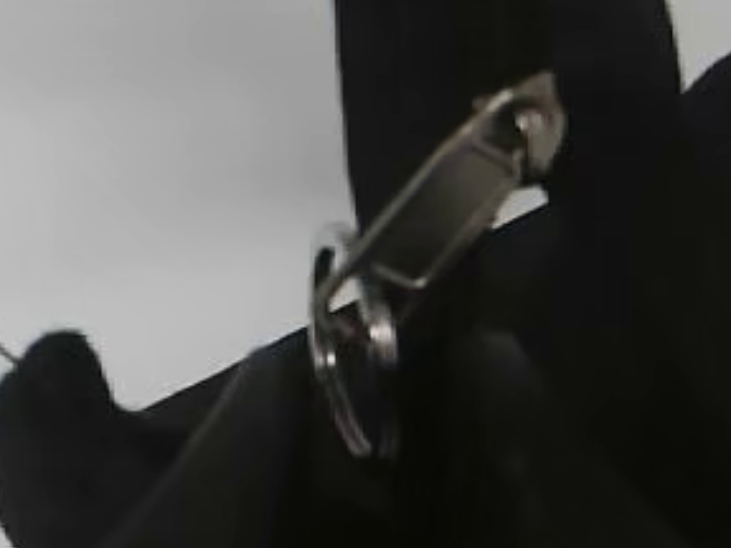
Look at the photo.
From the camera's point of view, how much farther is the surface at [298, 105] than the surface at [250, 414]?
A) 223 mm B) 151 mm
A
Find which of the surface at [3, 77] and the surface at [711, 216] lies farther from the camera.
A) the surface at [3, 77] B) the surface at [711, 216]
A
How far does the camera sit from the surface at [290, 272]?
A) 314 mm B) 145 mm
A
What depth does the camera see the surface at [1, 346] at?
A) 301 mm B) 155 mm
A
